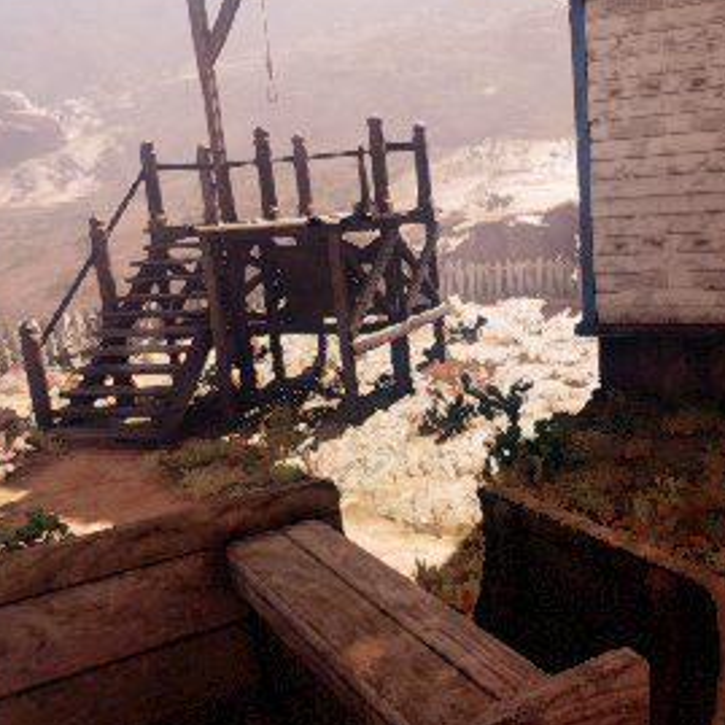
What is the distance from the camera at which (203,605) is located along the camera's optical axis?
2.92 meters

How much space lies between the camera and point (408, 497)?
7515mm

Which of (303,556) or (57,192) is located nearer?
(303,556)

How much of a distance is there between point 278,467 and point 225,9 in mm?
5664

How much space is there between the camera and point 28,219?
4193cm

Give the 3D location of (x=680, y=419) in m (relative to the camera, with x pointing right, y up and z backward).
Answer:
(3.49, -0.62, -8.97)

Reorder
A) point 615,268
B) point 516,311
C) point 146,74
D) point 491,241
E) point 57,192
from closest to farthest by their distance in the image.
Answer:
1. point 615,268
2. point 516,311
3. point 491,241
4. point 57,192
5. point 146,74

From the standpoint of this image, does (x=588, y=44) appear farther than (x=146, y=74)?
No

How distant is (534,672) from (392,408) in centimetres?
896

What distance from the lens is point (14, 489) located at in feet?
29.8

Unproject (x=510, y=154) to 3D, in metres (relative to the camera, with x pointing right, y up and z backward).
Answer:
(6.07, 8.23, -34.14)

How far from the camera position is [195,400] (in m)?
12.1

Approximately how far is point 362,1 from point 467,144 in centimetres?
3140

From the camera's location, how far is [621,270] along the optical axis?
384 inches

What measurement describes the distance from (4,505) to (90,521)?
112cm

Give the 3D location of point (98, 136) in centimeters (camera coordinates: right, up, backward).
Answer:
(-1517, 1335, -5468)

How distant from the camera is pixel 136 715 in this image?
280 cm

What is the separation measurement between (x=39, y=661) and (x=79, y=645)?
12 cm

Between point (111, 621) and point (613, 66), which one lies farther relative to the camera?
point (613, 66)

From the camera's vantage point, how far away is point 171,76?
62.0m

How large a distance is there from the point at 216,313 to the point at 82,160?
146 feet

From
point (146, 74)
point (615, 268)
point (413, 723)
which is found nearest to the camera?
point (413, 723)

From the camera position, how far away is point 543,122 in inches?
1562
